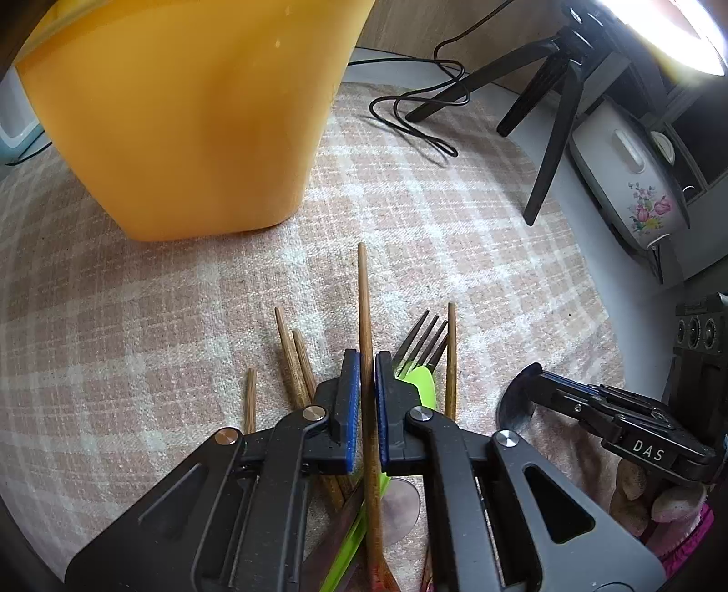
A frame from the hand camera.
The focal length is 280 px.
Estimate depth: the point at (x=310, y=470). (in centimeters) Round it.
about 7 centimeters
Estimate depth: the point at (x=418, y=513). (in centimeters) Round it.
about 11 centimeters
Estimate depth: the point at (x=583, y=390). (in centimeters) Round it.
about 13 centimeters
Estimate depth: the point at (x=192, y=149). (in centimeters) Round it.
about 8 centimeters
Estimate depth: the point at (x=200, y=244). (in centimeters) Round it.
about 13 centimeters
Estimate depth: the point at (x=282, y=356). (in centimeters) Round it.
about 13 centimeters
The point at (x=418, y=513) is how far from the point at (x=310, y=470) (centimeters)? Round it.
about 10 centimeters
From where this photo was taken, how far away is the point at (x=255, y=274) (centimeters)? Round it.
about 14 centimeters
